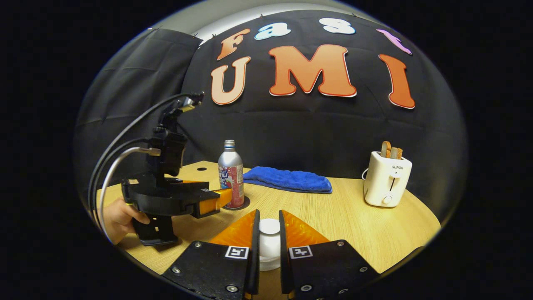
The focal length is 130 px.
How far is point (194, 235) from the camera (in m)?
0.196
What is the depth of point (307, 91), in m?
0.467
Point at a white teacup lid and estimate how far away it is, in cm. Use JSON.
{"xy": [270, 227], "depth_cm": 11.3}
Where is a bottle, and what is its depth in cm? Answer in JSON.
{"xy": [231, 177], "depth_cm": 30.3}
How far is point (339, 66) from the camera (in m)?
0.362
